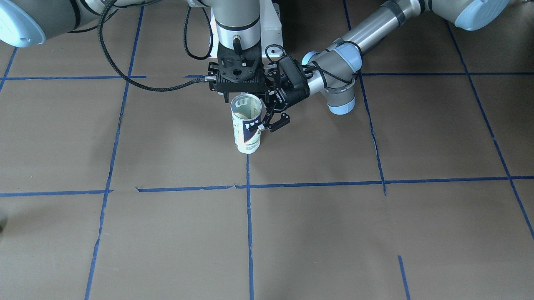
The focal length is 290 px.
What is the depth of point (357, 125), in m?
0.934
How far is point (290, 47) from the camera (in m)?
1.057
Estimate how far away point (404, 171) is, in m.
0.879
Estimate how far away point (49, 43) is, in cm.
101.8
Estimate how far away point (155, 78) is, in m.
0.972
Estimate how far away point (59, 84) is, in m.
0.955
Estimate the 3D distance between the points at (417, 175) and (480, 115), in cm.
34.2
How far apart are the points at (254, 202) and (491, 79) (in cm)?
97.0
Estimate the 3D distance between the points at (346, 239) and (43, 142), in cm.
93.0
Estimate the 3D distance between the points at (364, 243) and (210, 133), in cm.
55.1
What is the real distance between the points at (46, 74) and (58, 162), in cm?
34.1
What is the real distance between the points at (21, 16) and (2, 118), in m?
0.512
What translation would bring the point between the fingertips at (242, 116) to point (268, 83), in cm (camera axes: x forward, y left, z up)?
-10.9, -6.7, 5.7
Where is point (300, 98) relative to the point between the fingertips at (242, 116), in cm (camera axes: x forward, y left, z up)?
-2.3, -14.4, 4.1
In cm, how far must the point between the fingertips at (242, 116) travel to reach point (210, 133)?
21.0
